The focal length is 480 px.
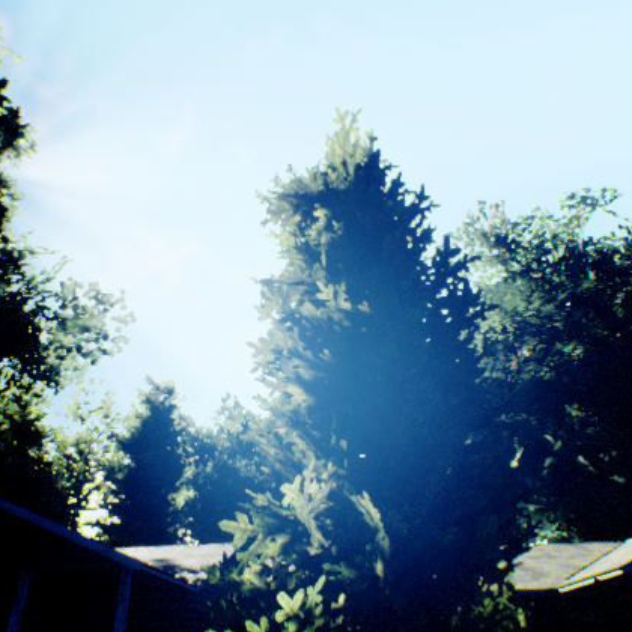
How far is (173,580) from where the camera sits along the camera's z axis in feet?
38.2

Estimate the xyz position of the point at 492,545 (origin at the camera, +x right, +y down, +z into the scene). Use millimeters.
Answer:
(1792, 2379, 5158)

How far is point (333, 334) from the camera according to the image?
7994 mm

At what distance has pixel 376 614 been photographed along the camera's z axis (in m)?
6.40

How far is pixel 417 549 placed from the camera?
6.53 meters

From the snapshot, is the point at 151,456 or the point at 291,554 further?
the point at 151,456

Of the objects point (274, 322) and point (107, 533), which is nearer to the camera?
point (274, 322)

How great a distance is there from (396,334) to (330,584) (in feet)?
13.6

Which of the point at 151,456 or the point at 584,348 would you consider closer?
the point at 584,348

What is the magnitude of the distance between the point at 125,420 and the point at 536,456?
31910 mm

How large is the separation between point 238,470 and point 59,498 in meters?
26.6

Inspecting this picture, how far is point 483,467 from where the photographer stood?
273 inches

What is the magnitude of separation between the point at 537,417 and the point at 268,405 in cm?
2845

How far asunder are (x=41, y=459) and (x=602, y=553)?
40.1m

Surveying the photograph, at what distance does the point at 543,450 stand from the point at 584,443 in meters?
2.10

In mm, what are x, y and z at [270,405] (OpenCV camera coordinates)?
(-818, 1542, 8163)

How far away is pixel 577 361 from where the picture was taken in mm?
26871

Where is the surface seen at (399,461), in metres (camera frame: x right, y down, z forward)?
(1.25, 2.26, 7.62)

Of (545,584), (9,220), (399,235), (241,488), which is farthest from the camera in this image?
(241,488)

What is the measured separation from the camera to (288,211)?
38.2 feet

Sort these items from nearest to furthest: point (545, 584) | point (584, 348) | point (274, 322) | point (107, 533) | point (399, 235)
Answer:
point (274, 322), point (399, 235), point (545, 584), point (584, 348), point (107, 533)

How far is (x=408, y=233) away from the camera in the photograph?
1086 centimetres

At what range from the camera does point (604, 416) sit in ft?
93.5
